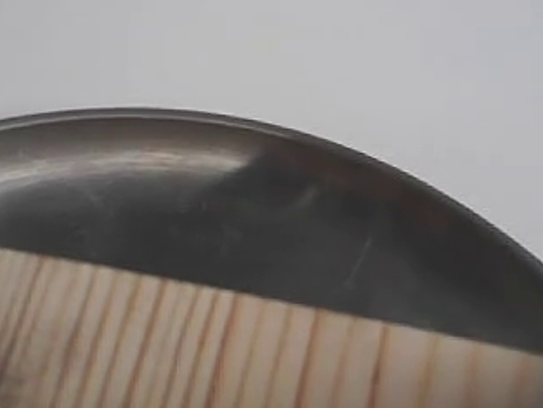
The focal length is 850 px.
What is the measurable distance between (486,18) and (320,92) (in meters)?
0.087

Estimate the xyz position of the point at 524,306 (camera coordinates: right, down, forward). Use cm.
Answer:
(6.8, 2.7, 23.6)

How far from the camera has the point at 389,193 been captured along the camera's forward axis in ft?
0.830

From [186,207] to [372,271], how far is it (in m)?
0.056

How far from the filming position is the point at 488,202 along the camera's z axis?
27.8cm

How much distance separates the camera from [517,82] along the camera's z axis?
31.7 cm

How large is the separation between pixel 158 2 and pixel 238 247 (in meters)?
0.117

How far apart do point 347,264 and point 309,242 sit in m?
0.013

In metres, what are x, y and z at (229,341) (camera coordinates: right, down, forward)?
(-0.005, 0.015, 0.095)

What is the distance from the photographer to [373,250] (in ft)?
0.805

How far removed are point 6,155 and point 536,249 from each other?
0.533 ft

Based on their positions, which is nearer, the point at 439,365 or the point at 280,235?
the point at 439,365

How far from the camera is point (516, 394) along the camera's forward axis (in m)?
0.096

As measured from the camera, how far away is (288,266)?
0.796 ft

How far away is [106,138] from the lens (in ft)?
0.828

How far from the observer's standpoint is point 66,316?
9.7 centimetres

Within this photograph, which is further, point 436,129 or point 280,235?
point 436,129

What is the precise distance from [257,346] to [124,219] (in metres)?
0.153

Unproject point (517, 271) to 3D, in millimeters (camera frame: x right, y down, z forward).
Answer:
(68, 18, 242)

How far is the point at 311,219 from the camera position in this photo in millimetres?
250

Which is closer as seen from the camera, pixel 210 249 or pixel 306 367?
pixel 306 367

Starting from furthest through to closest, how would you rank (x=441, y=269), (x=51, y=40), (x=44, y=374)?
(x=51, y=40) → (x=441, y=269) → (x=44, y=374)

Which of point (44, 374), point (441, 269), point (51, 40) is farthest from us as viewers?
point (51, 40)
